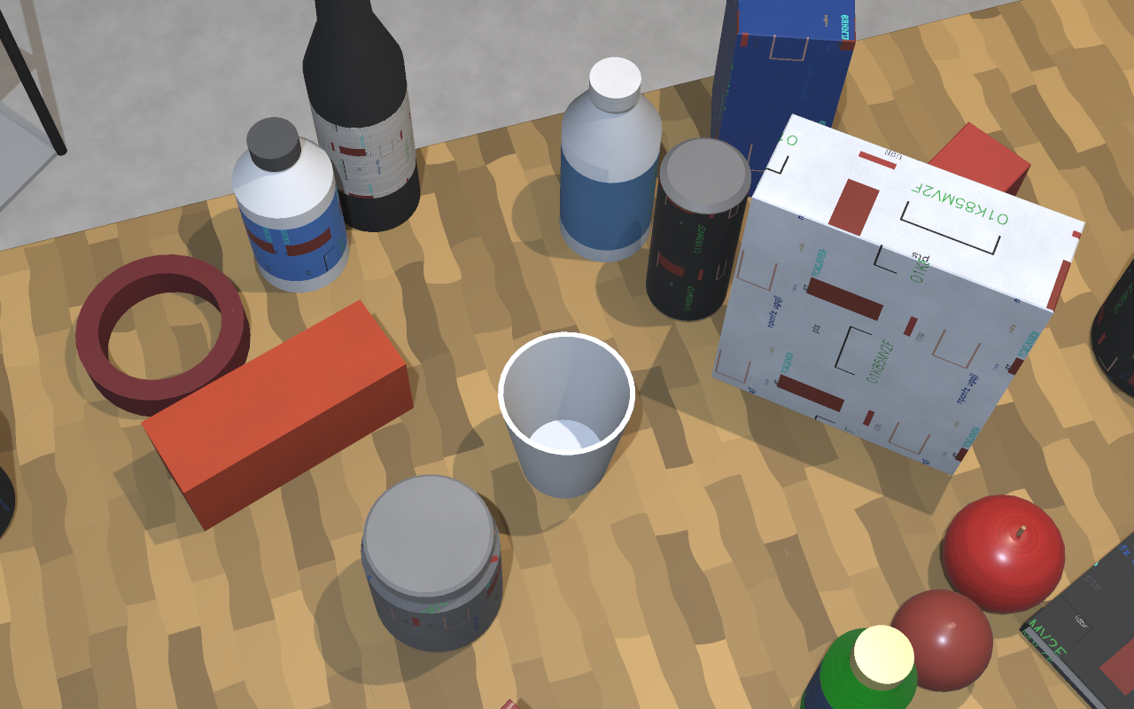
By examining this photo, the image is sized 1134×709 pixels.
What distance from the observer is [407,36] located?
220.8cm

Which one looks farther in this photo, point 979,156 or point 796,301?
point 979,156

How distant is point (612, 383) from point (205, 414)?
9.28 inches

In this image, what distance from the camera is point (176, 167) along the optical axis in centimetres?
209.2

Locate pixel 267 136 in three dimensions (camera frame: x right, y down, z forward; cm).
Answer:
(-17.5, -12.8, 87.0)

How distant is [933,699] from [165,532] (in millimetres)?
460

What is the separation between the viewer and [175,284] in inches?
37.70

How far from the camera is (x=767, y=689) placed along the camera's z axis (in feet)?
2.790

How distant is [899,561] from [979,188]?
0.242m

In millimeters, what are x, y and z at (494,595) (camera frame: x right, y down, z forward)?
(-40, 134, 830)

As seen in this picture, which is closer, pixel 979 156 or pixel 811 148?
pixel 811 148

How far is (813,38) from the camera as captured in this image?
86.1 cm

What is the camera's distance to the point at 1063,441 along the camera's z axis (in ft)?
3.039

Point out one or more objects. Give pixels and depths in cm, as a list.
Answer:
- jar (433, 563): 78.1 cm

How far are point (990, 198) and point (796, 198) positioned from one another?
10.0cm

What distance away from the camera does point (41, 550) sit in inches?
34.73

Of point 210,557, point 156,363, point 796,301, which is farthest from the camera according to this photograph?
point 156,363

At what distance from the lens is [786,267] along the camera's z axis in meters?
0.803
